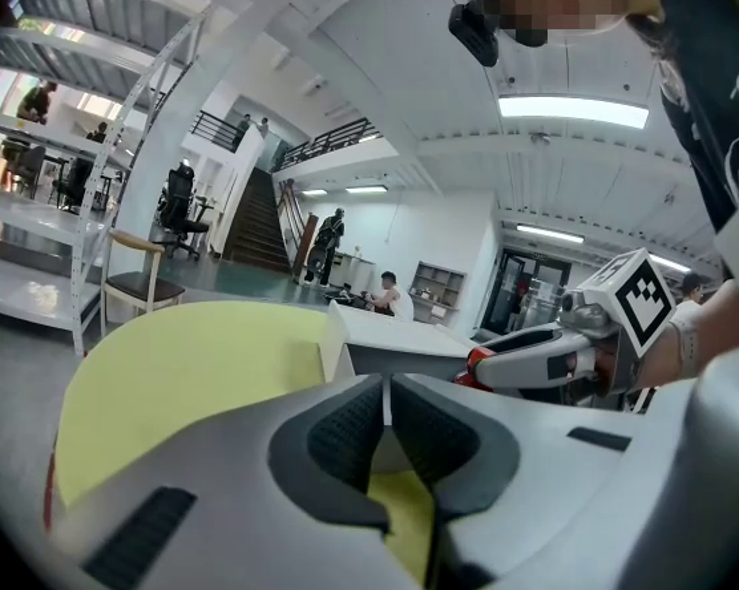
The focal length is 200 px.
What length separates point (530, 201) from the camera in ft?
8.374

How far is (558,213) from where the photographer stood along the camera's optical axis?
2446 millimetres

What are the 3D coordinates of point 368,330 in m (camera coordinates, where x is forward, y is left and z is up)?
(0.258, 0.001, -0.046)

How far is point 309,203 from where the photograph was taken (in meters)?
5.619

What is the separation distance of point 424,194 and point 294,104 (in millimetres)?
5759

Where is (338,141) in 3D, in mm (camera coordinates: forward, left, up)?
(4000, 802, 3624)

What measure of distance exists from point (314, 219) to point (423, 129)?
2474 millimetres

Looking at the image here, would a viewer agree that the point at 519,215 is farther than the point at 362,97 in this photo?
Yes

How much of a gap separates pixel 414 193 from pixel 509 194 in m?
1.801

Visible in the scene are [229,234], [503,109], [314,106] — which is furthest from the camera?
[314,106]

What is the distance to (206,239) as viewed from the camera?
2.975m

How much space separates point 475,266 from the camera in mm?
2932

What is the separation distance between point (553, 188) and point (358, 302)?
333.5 centimetres

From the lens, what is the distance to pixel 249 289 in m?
1.964

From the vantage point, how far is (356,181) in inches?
167.03

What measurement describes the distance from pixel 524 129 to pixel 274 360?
276.9 cm

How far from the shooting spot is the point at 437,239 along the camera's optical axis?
3313mm

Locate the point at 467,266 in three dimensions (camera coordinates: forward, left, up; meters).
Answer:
(3.002, -1.575, 0.449)

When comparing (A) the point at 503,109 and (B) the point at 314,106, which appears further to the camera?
(B) the point at 314,106

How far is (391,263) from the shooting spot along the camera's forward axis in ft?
12.532

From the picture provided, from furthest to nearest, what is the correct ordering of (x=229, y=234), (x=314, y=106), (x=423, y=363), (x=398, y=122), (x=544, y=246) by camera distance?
(x=314, y=106)
(x=544, y=246)
(x=229, y=234)
(x=398, y=122)
(x=423, y=363)

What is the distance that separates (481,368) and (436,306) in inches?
118.45

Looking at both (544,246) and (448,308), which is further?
(544,246)
